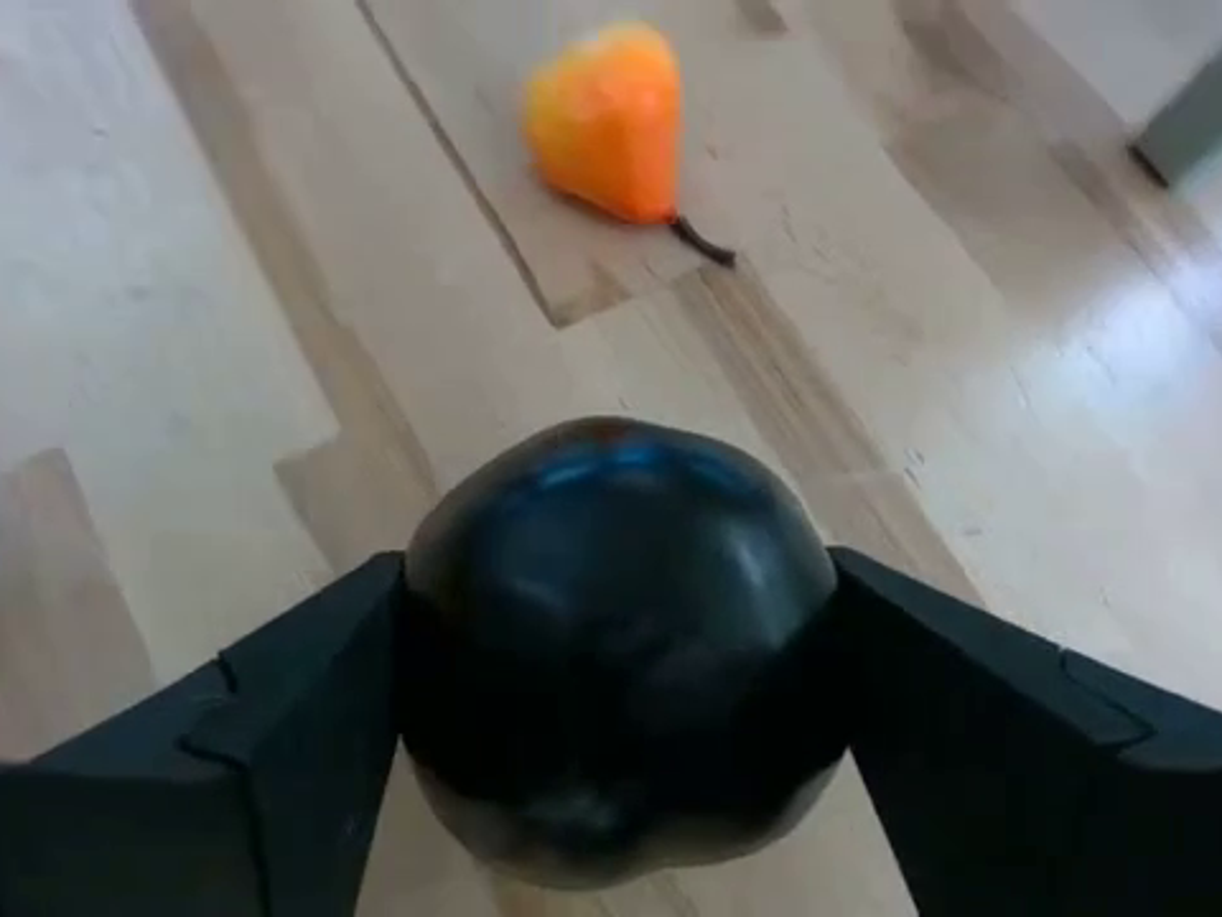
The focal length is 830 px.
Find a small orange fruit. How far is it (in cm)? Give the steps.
Location: (609, 120)
Endpoints: (545, 182), (679, 143)
Apparent span = √((679 - 545)² + (182 - 143)²) = 140 px
True span ≈ 2.6 cm
Depth = focal length × true span / apparent span = 830 × 2.6 / 140 = 15.4 cm
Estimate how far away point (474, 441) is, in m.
0.150
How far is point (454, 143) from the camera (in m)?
0.171
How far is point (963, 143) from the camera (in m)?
0.185
